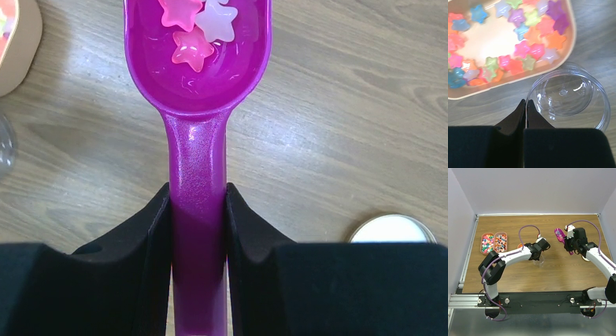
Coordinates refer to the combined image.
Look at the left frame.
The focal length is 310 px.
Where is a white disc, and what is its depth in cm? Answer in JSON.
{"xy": [391, 229], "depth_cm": 27.4}
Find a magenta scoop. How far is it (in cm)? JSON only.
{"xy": [195, 143], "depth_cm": 11.5}
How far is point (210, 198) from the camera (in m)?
0.118
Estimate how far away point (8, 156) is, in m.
0.266
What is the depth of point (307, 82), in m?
0.268
